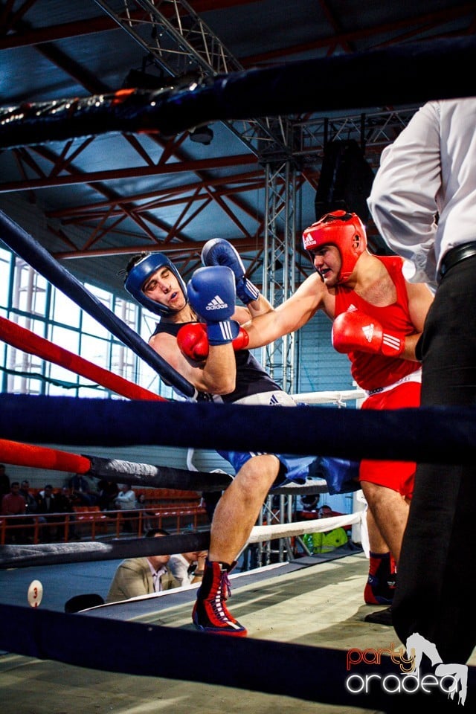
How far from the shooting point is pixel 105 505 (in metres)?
10.7

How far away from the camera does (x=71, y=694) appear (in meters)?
1.36

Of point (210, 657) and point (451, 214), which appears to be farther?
point (451, 214)

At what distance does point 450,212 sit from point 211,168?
8479 mm

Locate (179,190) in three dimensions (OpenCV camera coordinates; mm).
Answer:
(-981, -2807, 11031)

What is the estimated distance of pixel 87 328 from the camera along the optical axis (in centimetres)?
1321

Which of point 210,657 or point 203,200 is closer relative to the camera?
point 210,657

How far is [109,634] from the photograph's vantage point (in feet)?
2.50

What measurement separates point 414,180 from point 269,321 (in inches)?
58.6

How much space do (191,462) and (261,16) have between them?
5.87 metres

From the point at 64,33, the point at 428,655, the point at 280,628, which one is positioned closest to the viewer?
the point at 428,655

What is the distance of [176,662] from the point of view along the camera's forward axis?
0.73 metres

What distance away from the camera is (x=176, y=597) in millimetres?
2537

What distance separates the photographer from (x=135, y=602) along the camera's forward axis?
2406 mm

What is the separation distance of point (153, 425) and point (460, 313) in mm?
523

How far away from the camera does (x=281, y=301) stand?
8477 mm

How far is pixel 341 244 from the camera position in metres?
2.29

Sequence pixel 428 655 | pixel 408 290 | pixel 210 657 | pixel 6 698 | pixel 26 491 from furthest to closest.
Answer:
pixel 26 491
pixel 408 290
pixel 6 698
pixel 428 655
pixel 210 657

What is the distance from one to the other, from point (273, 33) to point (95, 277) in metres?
7.64

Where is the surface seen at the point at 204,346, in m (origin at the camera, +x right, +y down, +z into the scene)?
(-0.12, -0.04, 2.31)

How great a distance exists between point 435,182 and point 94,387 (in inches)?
432

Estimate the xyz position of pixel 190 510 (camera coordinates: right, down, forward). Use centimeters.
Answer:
(-82, 263, 1123)

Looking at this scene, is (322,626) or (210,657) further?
(322,626)
